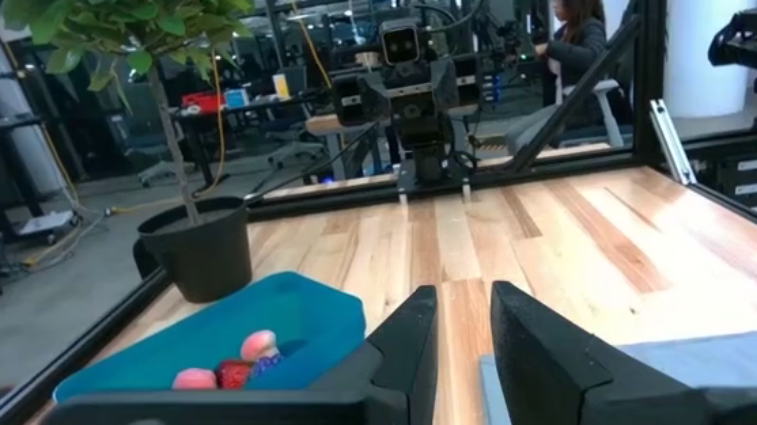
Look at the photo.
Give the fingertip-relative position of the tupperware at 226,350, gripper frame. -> 17.9 centimeters left, 17.6 centimeters down, 22.3 centimeters forward
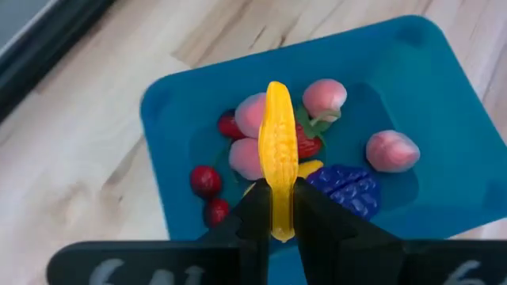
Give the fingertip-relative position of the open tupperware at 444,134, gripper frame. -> 11.8 centimeters right, 0.3 centimeters up, 7.0 centimeters forward
